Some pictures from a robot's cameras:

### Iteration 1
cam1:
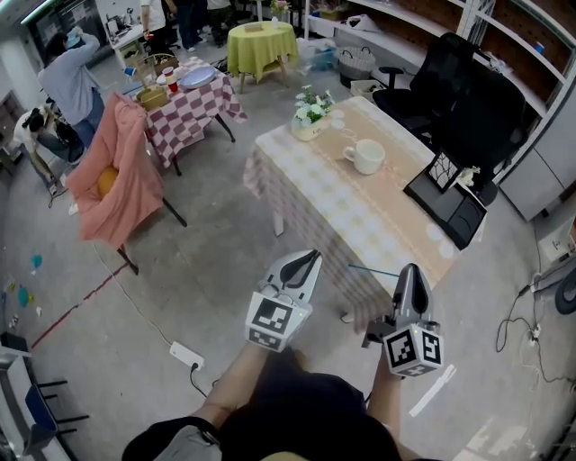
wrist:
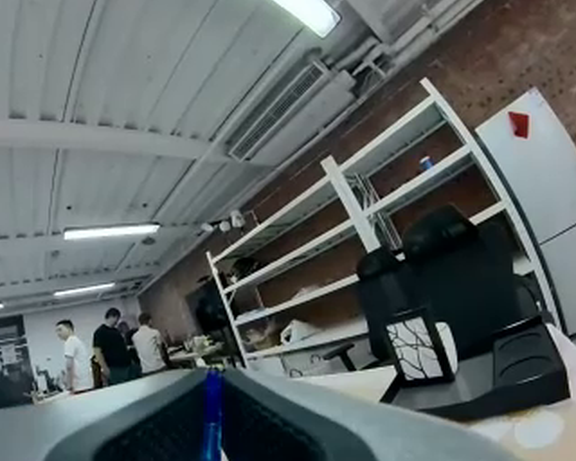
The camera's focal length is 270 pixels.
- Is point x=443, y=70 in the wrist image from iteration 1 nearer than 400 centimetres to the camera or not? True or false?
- True.
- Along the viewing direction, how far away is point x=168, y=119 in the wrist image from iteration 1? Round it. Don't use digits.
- Two hundred twenty-three centimetres.

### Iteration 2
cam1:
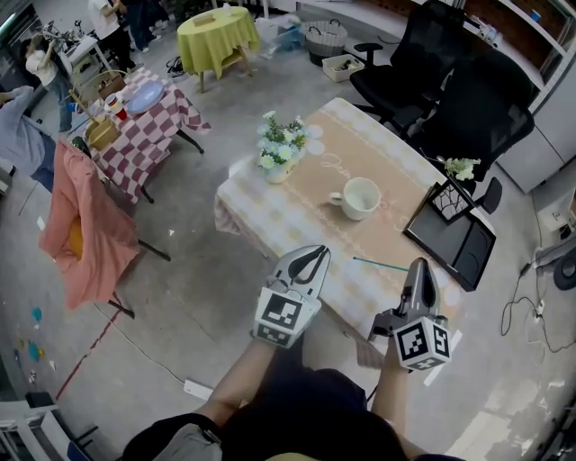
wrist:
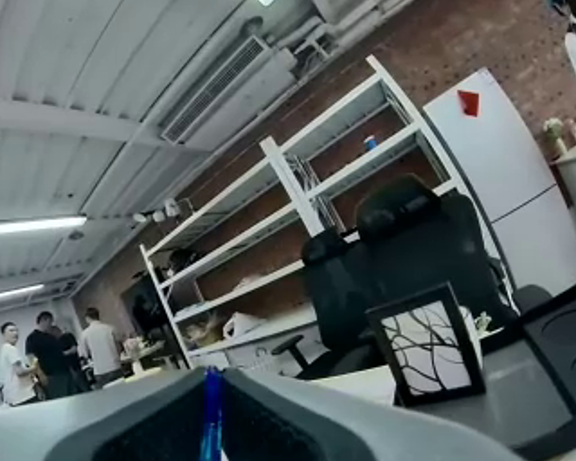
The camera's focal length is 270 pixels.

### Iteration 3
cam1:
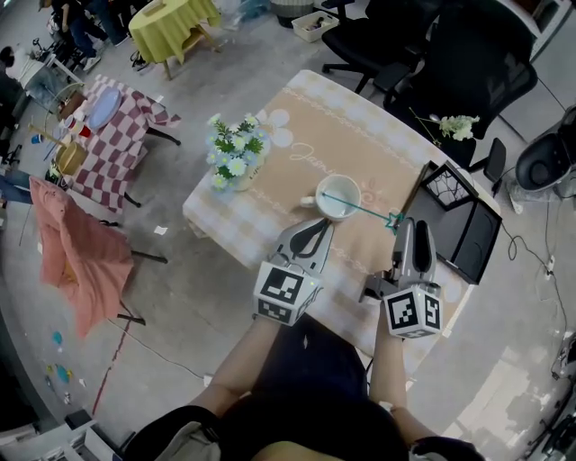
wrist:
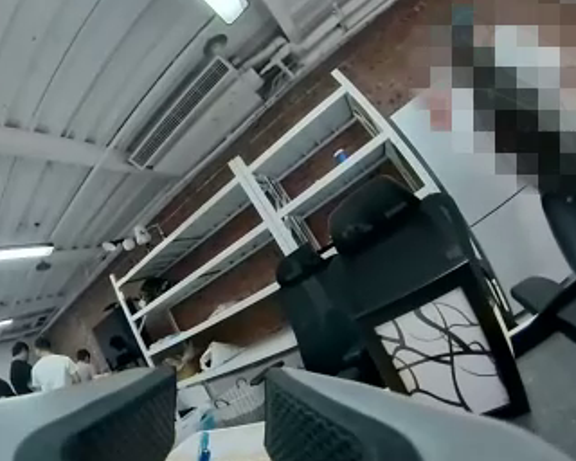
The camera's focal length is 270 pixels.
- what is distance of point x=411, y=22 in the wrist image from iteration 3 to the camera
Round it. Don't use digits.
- Two hundred seventeen centimetres.
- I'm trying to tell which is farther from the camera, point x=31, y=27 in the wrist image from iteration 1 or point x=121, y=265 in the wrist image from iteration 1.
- Point x=121, y=265 in the wrist image from iteration 1.
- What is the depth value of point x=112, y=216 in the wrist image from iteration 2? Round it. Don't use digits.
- Three hundred sixty-four centimetres.
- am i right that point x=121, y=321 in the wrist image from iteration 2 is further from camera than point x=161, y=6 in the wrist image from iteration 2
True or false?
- True.
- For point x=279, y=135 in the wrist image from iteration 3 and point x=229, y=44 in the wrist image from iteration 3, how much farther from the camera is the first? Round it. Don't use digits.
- Fifty-seven centimetres.
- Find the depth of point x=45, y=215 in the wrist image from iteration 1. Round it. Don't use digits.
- Two hundred thirty-eight centimetres.
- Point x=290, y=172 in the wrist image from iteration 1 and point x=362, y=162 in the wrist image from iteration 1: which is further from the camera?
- Point x=290, y=172 in the wrist image from iteration 1.
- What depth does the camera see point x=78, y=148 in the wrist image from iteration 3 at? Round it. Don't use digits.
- One hundred eighty-one centimetres.
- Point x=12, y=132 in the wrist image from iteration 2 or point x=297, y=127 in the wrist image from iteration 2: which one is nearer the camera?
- Point x=12, y=132 in the wrist image from iteration 2.
